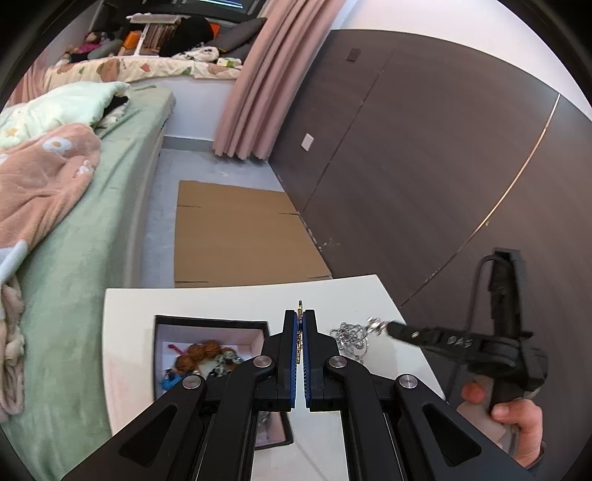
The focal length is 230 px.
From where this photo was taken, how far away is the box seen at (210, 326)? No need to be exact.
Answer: Approx. 19 centimeters.
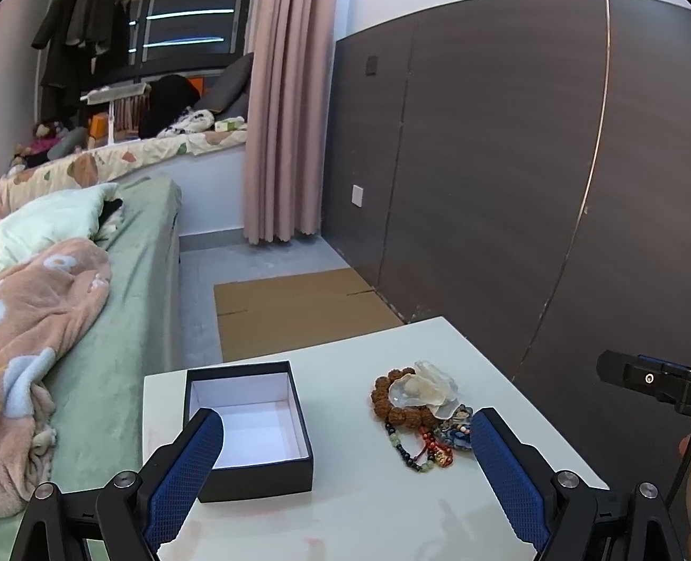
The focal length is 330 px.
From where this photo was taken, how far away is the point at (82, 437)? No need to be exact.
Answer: Approx. 24 centimeters.
